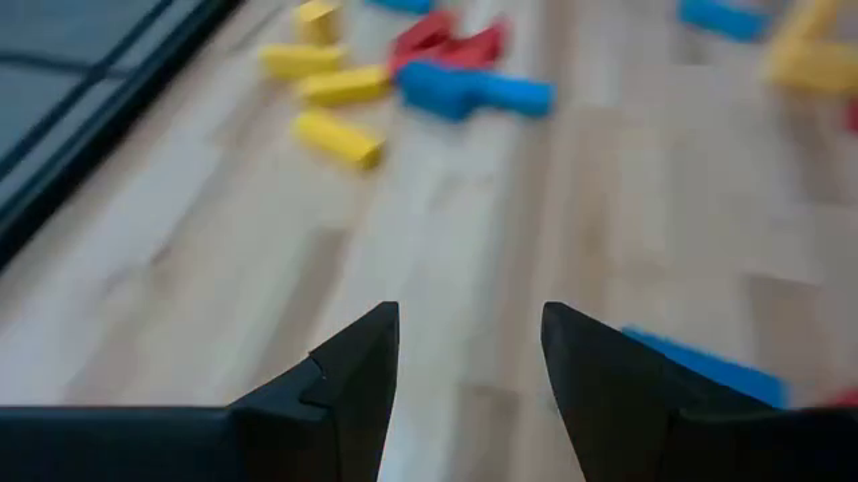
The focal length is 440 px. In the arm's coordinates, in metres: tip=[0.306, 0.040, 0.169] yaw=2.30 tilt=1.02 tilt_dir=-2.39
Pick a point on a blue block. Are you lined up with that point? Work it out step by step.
Blue block: at (752, 382)
Where the gripper would land if lowered vertically: (464, 462)
Gap right in the picture ≈ 0.162 m
Gap up in the picture ≈ 0.035 m
Picture right, in the arm's axes = (cos(yaw), sin(yaw)) = (cos(2.30), sin(2.30)) = (-0.666, 0.746)
Picture up, in the arm's axes = (-sin(yaw), cos(yaw)) = (-0.746, -0.666)
Move = gap right × picture right + gap up × picture up = 0.162 × (-0.666, 0.746) + 0.035 × (-0.746, -0.666) = (-0.134, 0.098) m
New position = tip + move = (0.306, 0.040) + (-0.134, 0.098) = (0.172, 0.138) m
Length of the move = √((-0.134)² + 0.098²) = 0.166 m
Lined up (within 0.02 m)? 0.166 ≥ 0.02, so no
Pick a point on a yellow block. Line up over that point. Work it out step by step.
Yellow block: at (319, 129)
Where the gripper would land if lowered vertically: (464, 462)
Gap right in the picture ≈ -0.105 m
Gap up in the picture ≈ 0.236 m
Picture right, in the arm's axes = (cos(yaw), sin(yaw)) = (cos(2.30), sin(2.30)) = (-0.666, 0.746)
Picture up, in the arm's axes = (-sin(yaw), cos(yaw)) = (-0.746, -0.666)
Move = gap right × picture right + gap up × picture up = -0.105 × (-0.666, 0.746) + 0.236 × (-0.746, -0.666) = (-0.106, -0.236) m
New position = tip + move = (0.306, 0.040) + (-0.106, -0.236) = (0.200, -0.196) m
Length of the move = √((-0.106)² + (-0.236)²) = 0.259 m
Lined up before the move (within 0.02 m)? 0.259 ≥ 0.02, so no
